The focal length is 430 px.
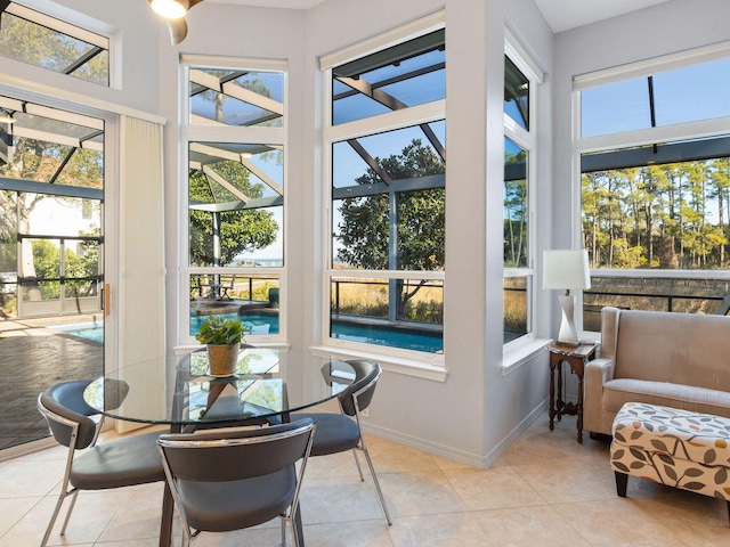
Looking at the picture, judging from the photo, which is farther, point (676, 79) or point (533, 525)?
point (676, 79)

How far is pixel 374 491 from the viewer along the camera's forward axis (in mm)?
2410

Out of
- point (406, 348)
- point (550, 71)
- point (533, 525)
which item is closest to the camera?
point (533, 525)

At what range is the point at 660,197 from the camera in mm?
3510

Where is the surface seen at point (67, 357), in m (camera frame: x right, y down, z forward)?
(-2.16, 0.61, 3.13)

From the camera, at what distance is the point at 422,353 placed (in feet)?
10.2

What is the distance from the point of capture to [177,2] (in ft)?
5.69

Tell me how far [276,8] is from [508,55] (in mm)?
1866

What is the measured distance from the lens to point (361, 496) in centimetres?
236

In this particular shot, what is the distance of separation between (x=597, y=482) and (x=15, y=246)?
13.0 ft

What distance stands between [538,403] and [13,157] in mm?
4272

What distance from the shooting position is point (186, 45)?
339 cm

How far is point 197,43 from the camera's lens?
339 centimetres

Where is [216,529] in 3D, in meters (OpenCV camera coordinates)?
(-0.49, 0.85, 1.42)

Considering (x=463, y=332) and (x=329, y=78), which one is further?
(x=329, y=78)

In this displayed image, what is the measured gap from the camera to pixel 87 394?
1947mm

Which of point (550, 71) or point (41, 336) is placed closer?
point (41, 336)

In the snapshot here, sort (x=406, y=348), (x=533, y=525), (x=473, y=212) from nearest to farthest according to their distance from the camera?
(x=533, y=525)
(x=473, y=212)
(x=406, y=348)

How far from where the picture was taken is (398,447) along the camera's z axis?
117 inches

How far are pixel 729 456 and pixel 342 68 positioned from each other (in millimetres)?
3485

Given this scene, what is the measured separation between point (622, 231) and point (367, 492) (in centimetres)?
298

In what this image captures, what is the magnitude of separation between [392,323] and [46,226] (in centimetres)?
255

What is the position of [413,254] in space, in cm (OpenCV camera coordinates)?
(35, -14, 313)
